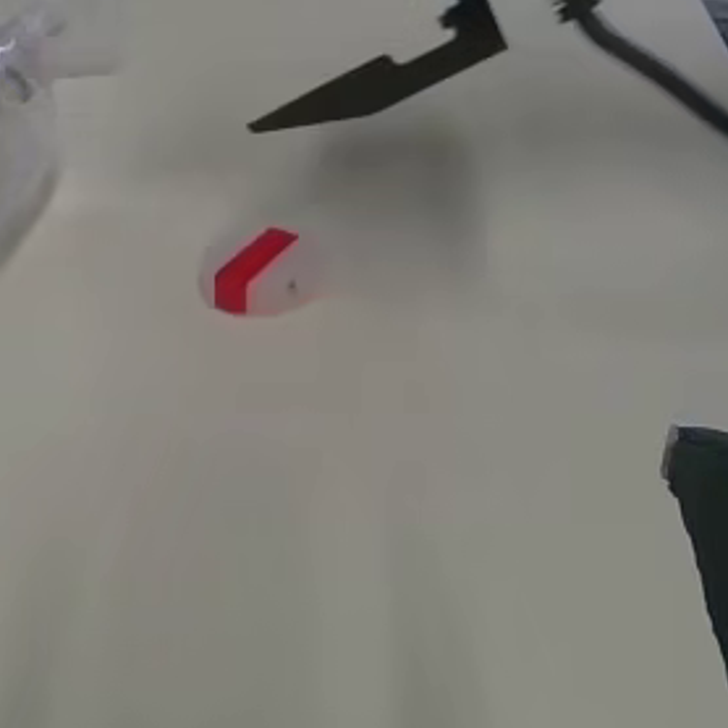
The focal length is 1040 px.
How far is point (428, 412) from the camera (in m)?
0.284
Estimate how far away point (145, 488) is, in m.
0.269
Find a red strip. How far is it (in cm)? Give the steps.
Location: (273, 242)
Edge pixels: (221, 307), (275, 229)
Size in pixels = √((275 − 221)² + (307 − 229)²) = 95 px
Actual size ≈ 3.2 cm
Depth = focal length × actual size / size in pixels = 1040 × 3.2 / 95 = 35.0 cm
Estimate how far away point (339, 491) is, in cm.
26.3
